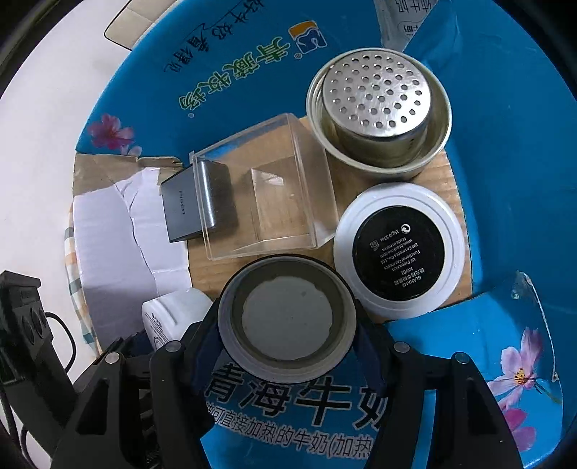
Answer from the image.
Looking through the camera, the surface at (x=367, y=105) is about 0.073 metres away.
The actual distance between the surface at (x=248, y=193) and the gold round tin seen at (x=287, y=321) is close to 0.096 metres.
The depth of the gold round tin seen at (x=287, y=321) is 0.094 metres.
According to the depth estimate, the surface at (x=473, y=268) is 0.101 metres from the camera.
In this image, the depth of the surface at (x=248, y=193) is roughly 0.153 metres.
